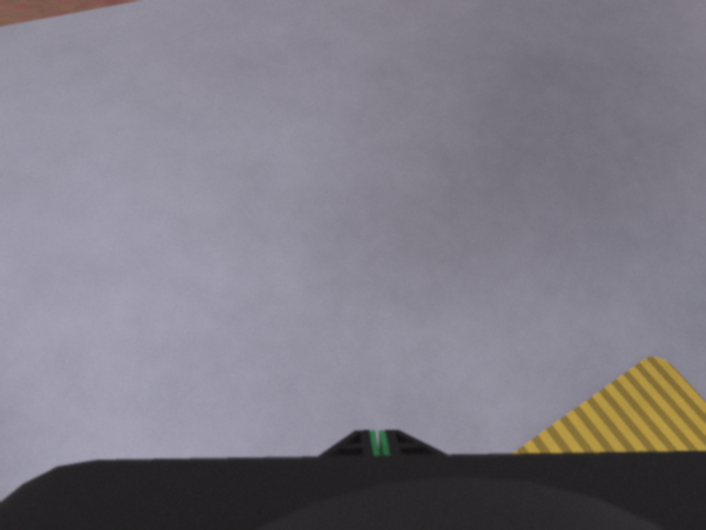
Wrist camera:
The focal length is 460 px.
From the camera's perspective on the wrist, up or down to point at pixel (190,207)?
a: down
b: up
Answer:
b: up
Along the approach axis only, how far from the fingertips to pixel (190,207)?
a: 14.4 cm
b: 6.8 cm
c: 30.5 cm
d: 64.5 cm
Answer:
a: 14.4 cm
what correction lines the end effector up with pixel (23,339)? horizontal and vertical
a: 14.9 cm to the right / 0.7 cm up
b: 14.9 cm to the left / 0.7 cm up
Answer:
b: 14.9 cm to the left / 0.7 cm up
Where does pixel (515,204) sit laterally compared with the fingertips?
a: 10.1 cm to the right
b: 10.1 cm to the left
Answer:
a: 10.1 cm to the right
Give me the depth of pixel (23,339).
a: 12.3 cm
b: 20.4 cm
c: 7.5 cm
Answer:
b: 20.4 cm
